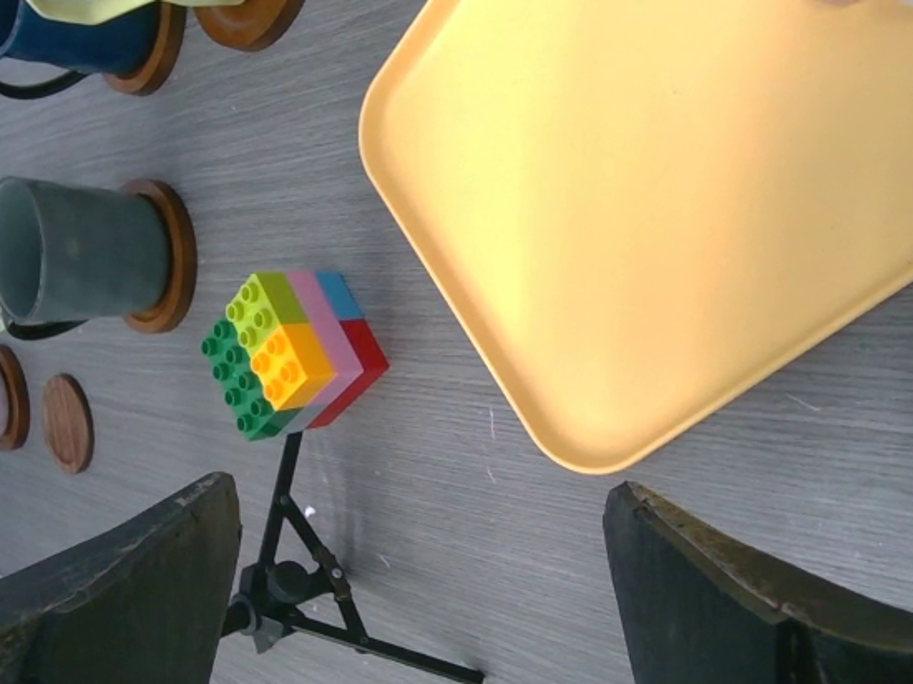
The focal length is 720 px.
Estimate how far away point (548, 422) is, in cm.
32.2
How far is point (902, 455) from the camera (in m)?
0.240
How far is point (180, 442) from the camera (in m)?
0.531
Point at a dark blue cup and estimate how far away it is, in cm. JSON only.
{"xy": [103, 48], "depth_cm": 45.5}
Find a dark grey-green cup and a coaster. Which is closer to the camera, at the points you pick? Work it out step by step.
Dark grey-green cup: at (78, 241), depth ≈ 43.7 cm
Coaster: at (68, 439), depth ≈ 63.9 cm
Depths: 43.7 < 63.9
Closer: dark grey-green cup
